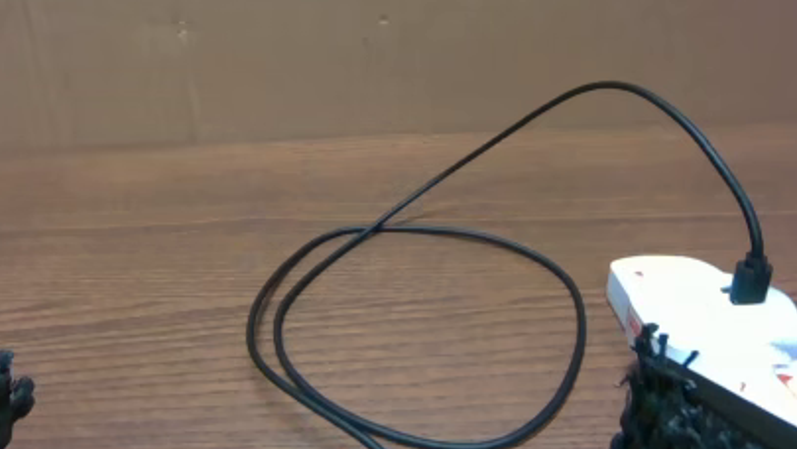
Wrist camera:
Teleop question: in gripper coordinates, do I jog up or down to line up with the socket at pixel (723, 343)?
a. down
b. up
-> a
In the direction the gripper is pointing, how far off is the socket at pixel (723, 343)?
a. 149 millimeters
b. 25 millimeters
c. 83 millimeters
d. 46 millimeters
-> a
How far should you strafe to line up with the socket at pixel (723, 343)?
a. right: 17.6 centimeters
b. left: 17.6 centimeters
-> a
